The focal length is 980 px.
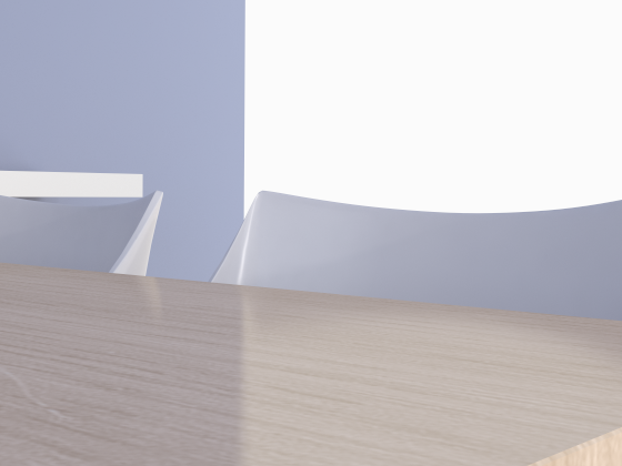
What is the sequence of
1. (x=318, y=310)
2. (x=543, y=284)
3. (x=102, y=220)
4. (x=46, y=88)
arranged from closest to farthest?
(x=318, y=310) → (x=543, y=284) → (x=102, y=220) → (x=46, y=88)

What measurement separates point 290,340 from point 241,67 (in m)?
3.15

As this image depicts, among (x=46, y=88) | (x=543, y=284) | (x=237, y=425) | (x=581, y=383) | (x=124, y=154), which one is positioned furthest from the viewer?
(x=124, y=154)

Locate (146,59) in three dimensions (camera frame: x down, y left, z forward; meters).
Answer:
(-0.57, 0.54, 3.19)

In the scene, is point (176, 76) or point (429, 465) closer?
point (429, 465)

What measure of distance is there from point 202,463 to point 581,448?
0.35 feet

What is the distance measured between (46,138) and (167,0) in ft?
2.25

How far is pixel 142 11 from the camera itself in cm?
318

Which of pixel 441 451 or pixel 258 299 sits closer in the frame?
pixel 441 451

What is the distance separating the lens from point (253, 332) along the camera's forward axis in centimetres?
50

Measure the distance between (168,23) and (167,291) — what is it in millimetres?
2692

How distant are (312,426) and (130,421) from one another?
6cm

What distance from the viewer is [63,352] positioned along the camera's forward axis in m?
0.43

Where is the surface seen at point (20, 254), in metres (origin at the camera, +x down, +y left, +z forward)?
(0.03, 0.42, 1.40)

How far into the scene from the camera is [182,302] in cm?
63

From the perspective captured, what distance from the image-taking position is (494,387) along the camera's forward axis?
0.37 metres

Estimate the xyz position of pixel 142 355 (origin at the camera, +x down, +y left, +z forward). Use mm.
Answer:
(53, 73, 423)

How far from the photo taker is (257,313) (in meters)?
0.58

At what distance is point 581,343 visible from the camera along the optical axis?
1.58 feet

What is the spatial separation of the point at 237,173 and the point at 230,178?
0.13 feet

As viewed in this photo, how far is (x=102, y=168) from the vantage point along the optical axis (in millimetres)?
3069

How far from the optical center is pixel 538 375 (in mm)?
393

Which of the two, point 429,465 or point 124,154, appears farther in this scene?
point 124,154
